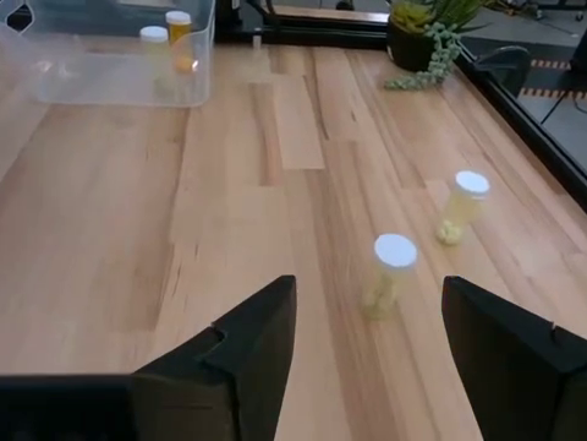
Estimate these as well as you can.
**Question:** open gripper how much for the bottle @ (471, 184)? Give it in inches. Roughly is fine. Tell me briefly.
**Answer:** 1 in or so.

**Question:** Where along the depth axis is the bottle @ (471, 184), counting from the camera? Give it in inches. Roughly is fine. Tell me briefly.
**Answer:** Depth: 12 in.

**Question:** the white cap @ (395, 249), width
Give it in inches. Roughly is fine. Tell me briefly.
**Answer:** Around 1 in, I'd say.

